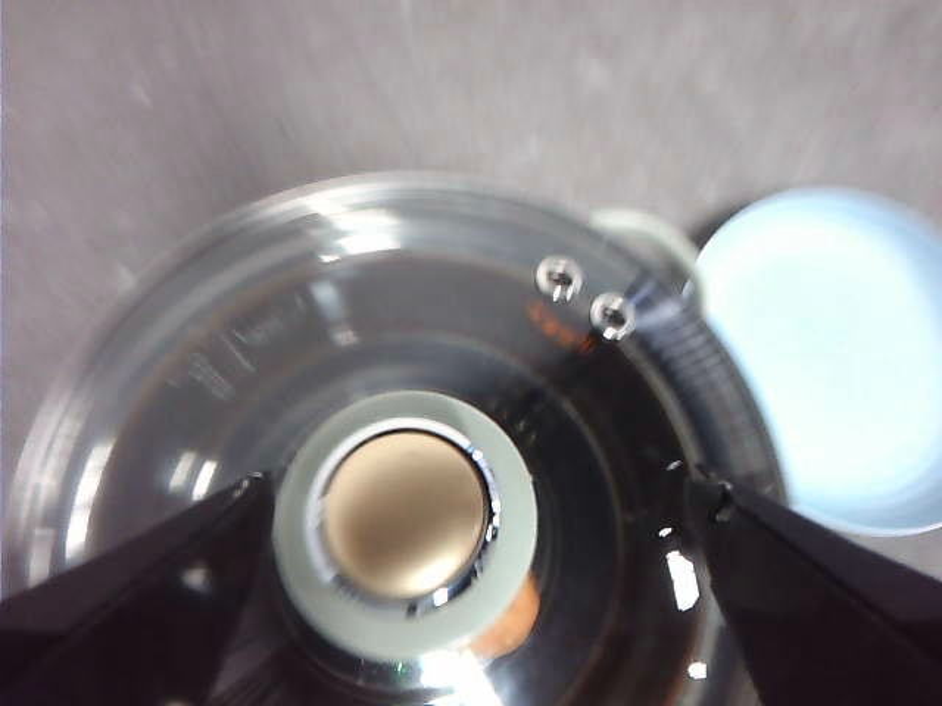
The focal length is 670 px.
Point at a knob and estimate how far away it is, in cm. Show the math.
Pixel: (405, 515)
Opposite edges: (323, 514), (487, 514)
Apparent size = 487 - 323 = 164 px
Real size ~ 4.0 cm
Depth = focal length * real size / apparent size = 670 * 4.0 / 164 = 16.3 cm
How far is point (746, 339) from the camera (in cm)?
38.8
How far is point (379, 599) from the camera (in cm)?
15.8
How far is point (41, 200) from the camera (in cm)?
38.3
